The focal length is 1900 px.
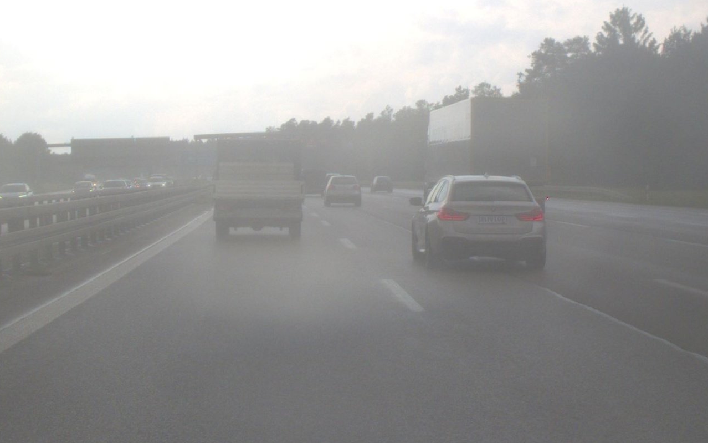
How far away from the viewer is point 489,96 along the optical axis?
60.7 metres

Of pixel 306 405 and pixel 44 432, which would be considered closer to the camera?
pixel 44 432

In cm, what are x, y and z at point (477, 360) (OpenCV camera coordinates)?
(101, 112, 1547)

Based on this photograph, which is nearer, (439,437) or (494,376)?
(439,437)

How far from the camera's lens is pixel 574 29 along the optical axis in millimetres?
60625

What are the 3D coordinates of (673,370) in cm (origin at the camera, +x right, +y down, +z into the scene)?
(247, 114, 1479)

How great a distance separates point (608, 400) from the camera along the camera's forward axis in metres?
12.9

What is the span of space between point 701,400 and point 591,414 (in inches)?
42.3

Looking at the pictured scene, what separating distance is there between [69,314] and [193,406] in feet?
26.6

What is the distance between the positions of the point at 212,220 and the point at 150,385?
2754 cm

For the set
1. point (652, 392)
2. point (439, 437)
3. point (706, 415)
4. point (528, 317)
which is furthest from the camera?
point (528, 317)

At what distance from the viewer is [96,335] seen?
17783 millimetres

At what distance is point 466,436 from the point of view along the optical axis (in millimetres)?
11285

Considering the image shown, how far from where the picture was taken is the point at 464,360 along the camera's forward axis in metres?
15.4

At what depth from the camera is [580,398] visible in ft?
42.5

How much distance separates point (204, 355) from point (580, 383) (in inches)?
136

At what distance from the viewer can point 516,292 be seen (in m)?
27.7

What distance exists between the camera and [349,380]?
1424 cm

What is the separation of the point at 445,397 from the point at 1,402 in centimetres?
303

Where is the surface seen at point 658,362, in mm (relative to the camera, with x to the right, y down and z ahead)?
(2399, 1104, 15054)

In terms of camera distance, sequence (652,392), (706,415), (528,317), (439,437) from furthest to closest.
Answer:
(528,317) > (652,392) > (706,415) > (439,437)

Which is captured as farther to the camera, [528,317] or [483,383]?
[528,317]

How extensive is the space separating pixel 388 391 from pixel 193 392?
1.36m
